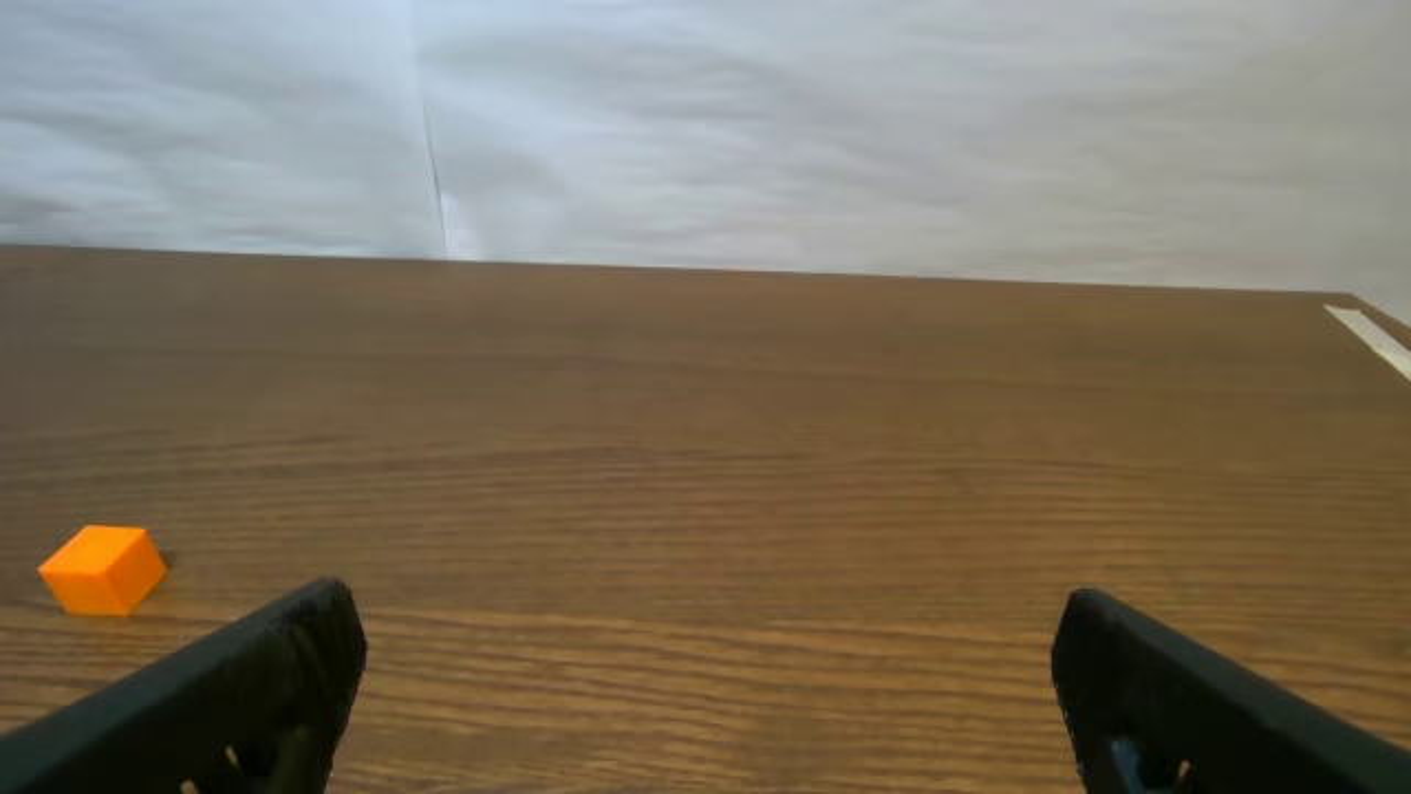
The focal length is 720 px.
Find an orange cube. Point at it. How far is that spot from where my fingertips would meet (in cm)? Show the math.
Where the fingertips would meet: pixel (704, 626), depth ≈ 9.9 cm
Orange cube: pixel (104, 570), depth ≈ 29.3 cm
Ahead = object depth − fingertip depth = 29.3 − 9.9 = 19.4 cm
Right of the fingertips ≈ -24.5 cm
Down from the fingertips ≈ 3.7 cm
Straight-line distance = √(ahead² + right² + down²) = √(19.4² + (-24.5)² + 3.7²) = 31.5 cm
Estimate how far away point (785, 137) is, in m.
0.573
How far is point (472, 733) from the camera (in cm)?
26.3
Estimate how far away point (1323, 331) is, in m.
0.568
